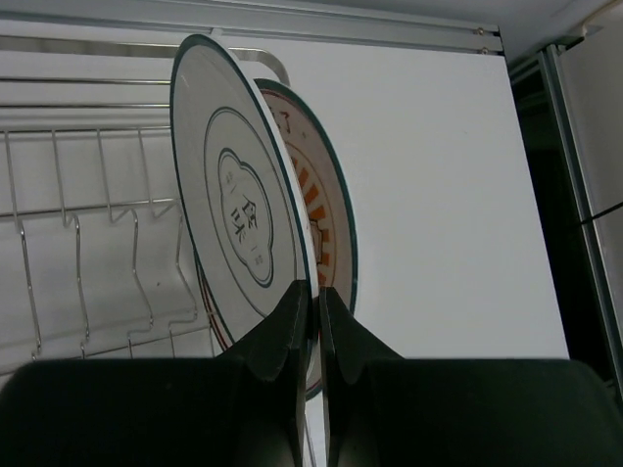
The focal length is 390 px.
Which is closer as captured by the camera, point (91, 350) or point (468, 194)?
point (91, 350)

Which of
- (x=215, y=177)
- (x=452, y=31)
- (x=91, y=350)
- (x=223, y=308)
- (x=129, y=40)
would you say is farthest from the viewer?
(x=452, y=31)

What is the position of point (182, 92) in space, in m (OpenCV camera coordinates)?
(-0.069, -0.075, 0.207)

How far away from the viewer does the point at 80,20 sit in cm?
33.3

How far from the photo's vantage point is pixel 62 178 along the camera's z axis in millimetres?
308

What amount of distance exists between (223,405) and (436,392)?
2.0 cm

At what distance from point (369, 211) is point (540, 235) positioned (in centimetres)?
25.8

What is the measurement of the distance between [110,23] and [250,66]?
12.7 centimetres

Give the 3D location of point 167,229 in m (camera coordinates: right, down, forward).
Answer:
(-0.123, -0.003, 0.332)

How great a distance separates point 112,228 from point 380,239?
0.255 metres

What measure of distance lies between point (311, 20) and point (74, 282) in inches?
13.92

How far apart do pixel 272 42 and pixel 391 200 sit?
0.678 ft

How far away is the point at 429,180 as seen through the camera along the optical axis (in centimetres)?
44.6

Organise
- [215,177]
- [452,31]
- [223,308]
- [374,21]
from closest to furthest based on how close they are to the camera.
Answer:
[215,177] → [223,308] → [374,21] → [452,31]

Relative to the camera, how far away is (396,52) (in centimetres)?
45.9

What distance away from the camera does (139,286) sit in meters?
0.315

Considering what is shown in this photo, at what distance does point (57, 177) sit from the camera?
1.007ft

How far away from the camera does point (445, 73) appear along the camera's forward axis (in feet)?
1.583

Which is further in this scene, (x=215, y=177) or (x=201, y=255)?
(x=201, y=255)

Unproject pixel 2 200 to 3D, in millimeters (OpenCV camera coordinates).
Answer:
(-233, -25, 292)

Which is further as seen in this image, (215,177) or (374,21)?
(374,21)

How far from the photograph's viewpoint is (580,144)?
0.647 m

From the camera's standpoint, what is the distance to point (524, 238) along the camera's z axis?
490 millimetres
